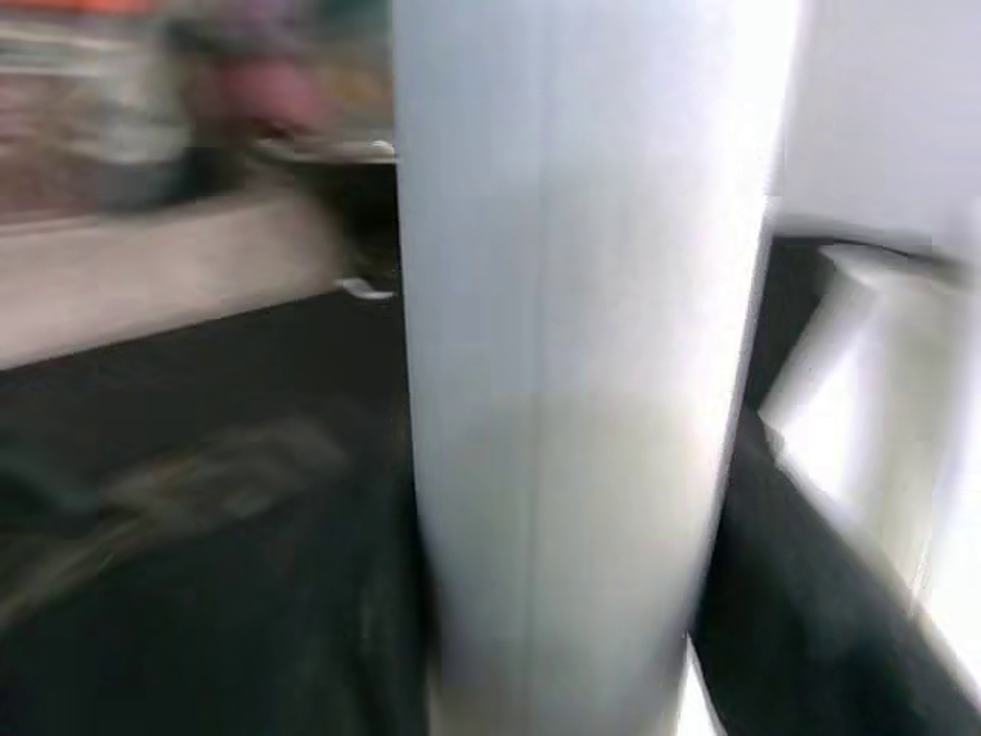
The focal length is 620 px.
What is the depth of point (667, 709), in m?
0.078
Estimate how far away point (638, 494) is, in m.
0.061
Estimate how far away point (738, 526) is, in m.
0.066
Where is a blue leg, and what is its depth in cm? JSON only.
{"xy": [590, 370], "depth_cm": 5.7}
